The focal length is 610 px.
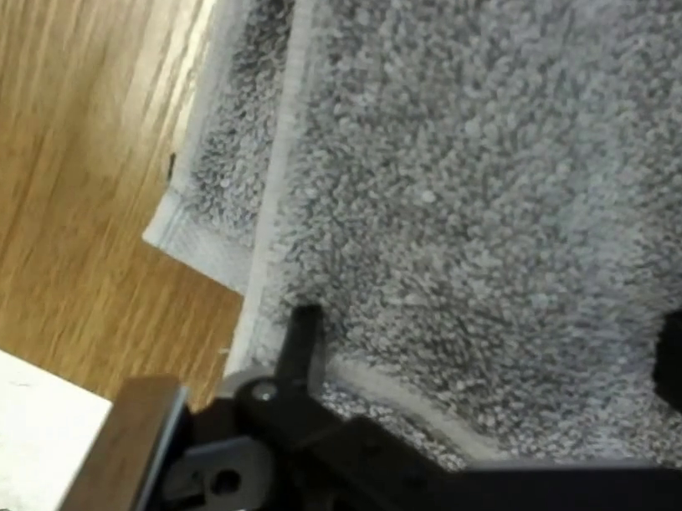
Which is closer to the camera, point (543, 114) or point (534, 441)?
point (543, 114)

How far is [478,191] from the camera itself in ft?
0.47

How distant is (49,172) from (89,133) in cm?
1.7

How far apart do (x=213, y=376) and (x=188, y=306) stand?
23 mm

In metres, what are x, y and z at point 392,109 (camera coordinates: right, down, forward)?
(0.012, -0.034, 0.141)

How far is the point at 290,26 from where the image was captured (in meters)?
0.14

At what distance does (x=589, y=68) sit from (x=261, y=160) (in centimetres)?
8.0

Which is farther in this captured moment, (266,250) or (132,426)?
(266,250)

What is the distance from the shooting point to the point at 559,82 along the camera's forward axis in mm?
133

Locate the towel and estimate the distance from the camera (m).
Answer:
[479, 167], 0.141 m

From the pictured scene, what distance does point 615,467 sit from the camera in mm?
93

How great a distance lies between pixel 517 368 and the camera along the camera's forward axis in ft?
0.51

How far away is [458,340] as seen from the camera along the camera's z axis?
15.6 cm

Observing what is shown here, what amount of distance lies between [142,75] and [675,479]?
0.14 m

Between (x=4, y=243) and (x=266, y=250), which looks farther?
(x=4, y=243)

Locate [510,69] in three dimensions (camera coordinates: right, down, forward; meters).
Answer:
(0.037, -0.041, 0.133)

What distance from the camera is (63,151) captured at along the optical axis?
167mm

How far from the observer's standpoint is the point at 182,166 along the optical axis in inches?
6.30
